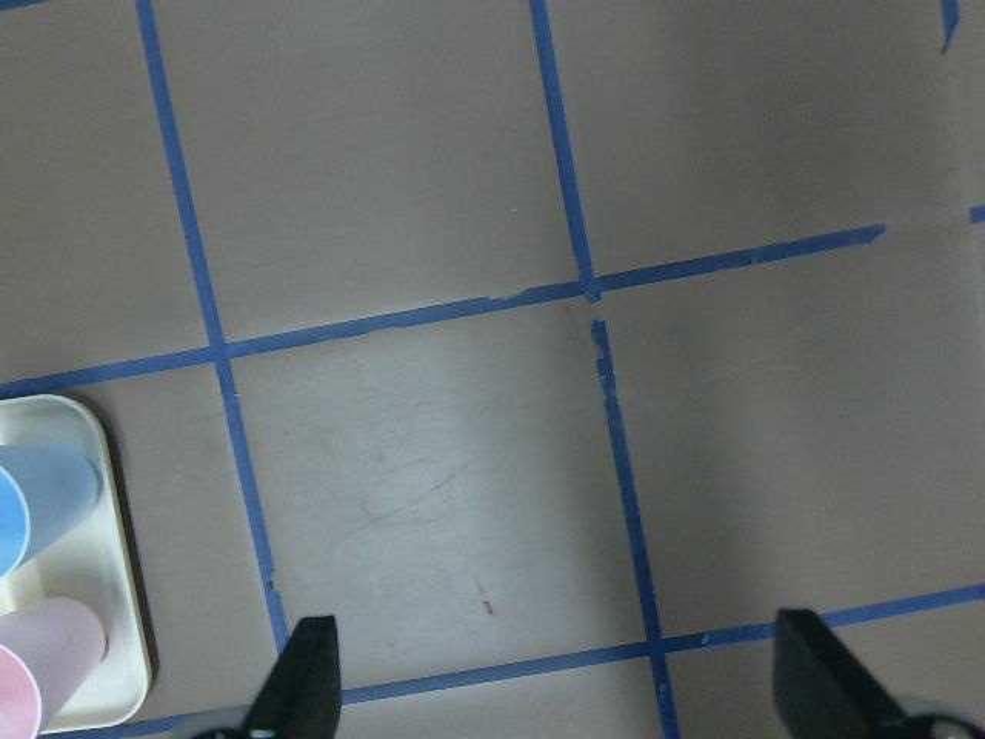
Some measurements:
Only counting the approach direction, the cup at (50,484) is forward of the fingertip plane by 25.0 centimetres.
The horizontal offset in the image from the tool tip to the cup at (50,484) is 27.2 centimetres to the left.
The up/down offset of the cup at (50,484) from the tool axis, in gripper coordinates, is 3.4 centimetres down.
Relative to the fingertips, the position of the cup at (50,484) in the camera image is higher.
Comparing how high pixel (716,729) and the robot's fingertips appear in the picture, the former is lower.
